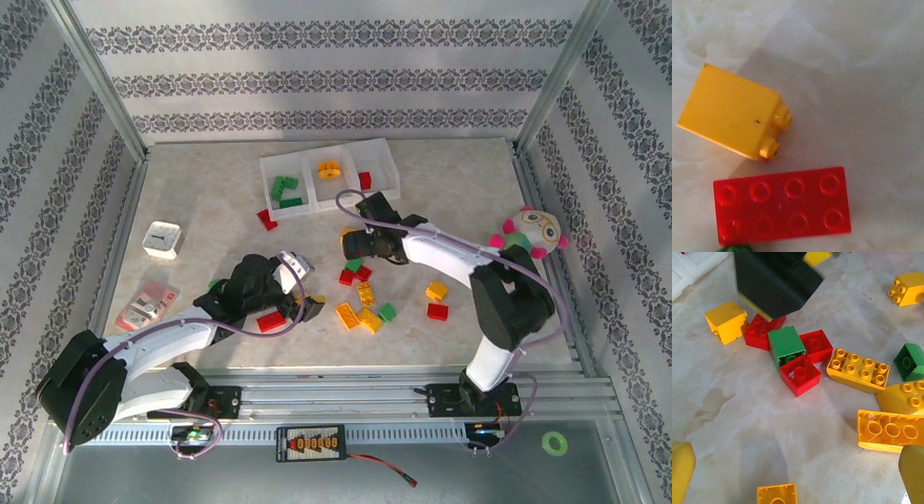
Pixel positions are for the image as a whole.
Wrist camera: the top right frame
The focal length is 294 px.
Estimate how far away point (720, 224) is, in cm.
13.7
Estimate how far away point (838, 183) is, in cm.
13.4
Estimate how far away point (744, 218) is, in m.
0.136
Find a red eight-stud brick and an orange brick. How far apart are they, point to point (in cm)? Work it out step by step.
Red eight-stud brick: at (782, 204), depth: about 13.5 cm
Orange brick: at (732, 111), depth: about 13.0 cm
Gap across the image: about 4.7 cm
Depth gap = 13.5 - 13.0 = 0.5 cm
Straight-line distance = sqrt(gap across the image^2 + depth gap^2) = sqrt(4.7^2 + 0.5^2) = 4.7 cm
